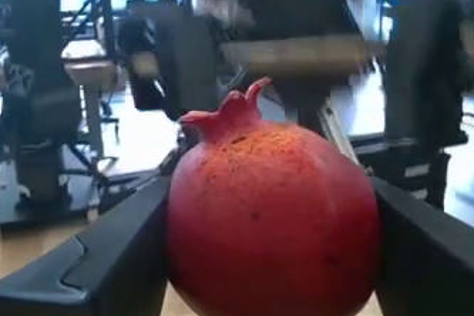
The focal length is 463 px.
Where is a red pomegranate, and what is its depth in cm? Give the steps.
Position in the image: (271, 234)
Endpoints: (187, 153), (356, 314)
Size in pixels = √((356 - 187)² + (314 - 153)²) = 233 px
Real size ≈ 4.5 cm
Distance = focal length · real size / size in pixels = 463 · 4.5 / 233 = 8.9 cm
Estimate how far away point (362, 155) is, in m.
0.68
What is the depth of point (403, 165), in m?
0.70
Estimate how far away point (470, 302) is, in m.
0.06
